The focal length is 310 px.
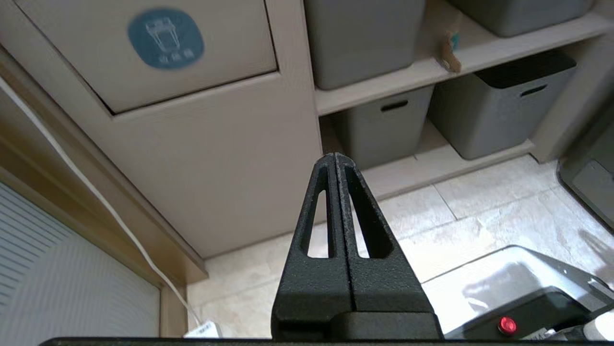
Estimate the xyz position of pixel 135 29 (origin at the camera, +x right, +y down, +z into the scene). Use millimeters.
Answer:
(-256, -218, 457)

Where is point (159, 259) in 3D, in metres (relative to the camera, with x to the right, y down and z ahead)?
(-0.396, 0.222, 0.826)

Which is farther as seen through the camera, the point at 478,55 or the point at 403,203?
the point at 403,203

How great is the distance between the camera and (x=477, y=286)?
0.61m

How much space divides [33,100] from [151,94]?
0.532 feet

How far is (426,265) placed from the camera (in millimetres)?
903

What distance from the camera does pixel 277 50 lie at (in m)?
0.54

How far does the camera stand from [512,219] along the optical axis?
94.2cm

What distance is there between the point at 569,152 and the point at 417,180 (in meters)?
0.50

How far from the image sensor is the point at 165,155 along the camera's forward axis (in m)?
0.65

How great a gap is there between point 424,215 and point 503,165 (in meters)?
0.35

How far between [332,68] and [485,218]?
0.68 meters

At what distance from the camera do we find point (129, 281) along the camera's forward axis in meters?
0.74

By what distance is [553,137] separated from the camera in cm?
96.6

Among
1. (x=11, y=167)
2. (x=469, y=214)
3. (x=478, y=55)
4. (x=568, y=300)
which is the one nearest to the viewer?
(x=11, y=167)

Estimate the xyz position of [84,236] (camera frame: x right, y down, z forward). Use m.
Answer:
(-0.458, 0.122, 0.629)

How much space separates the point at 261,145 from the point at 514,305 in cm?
59.0

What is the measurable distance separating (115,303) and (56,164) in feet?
1.08

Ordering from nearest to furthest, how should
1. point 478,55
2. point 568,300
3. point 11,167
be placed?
point 11,167
point 568,300
point 478,55

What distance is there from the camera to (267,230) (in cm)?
96.9

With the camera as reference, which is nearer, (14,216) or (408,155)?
(14,216)

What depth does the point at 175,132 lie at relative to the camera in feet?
1.99

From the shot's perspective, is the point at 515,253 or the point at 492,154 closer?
the point at 515,253
